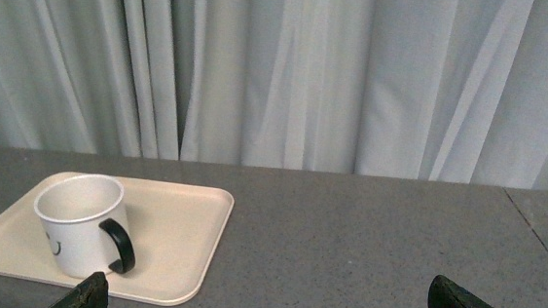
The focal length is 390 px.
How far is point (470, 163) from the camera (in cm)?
58.4
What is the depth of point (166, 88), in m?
0.613
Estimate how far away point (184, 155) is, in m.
0.687
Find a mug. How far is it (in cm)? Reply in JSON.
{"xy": [82, 209], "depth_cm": 48.3}
